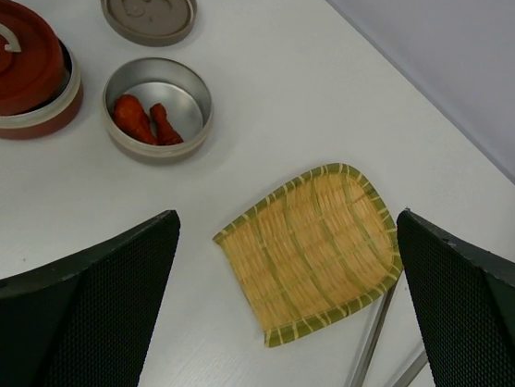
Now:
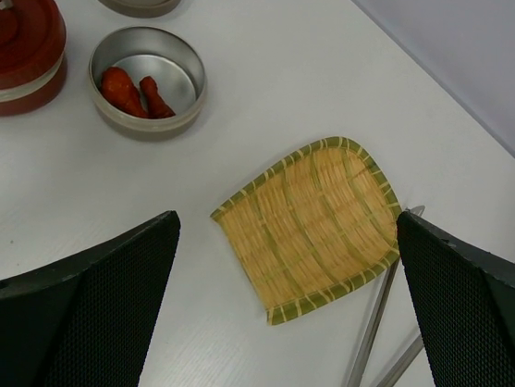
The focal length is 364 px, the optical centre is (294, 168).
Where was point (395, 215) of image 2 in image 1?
[392, 239]
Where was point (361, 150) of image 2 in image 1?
[361, 176]
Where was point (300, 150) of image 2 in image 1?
[302, 176]
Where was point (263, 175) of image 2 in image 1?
[264, 200]
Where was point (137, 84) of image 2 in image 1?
[147, 111]
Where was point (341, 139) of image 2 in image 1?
[341, 165]
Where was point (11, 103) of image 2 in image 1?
[30, 129]
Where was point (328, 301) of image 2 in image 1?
[325, 325]
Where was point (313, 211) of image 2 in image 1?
[313, 235]
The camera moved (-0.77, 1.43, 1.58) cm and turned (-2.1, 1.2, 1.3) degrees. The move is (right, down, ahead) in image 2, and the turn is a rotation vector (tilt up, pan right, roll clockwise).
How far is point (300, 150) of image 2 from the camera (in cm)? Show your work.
Match in image 1: (302, 176)
Lens distortion: small
With the camera's turn undone = (302, 176) rotated by (2.1, -1.2, -1.3) degrees = (294, 163)
Disparity in y = 163 − 150 = 13 px
Pixels from centre = 163 − 168 = -5 px
Depth = (focal length × move down − pixels from centre × move ahead) / disparity = (364 × 1.43 − (-5) × 1.58) / 13 = (520.52 − (-7.9)) / 13 = 528.42 / 13 = 40.6 cm
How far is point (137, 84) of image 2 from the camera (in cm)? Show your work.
Match in image 1: (147, 111)
Lens distortion: small
With the camera's turn undone = (147, 111) rotated by (2.1, -1.2, -1.3) degrees = (136, 100)
Disparity in y = 100 − 84 = 16 px
Pixels from centre = 100 − 168 = -68 px
Depth = (focal length × move down − pixels from centre × move ahead) / disparity = (364 × 1.43 − (-68) × 1.58) / 16 = (520.52 − (-107.44)) / 16 = 627.96 / 16 = 39.2 cm
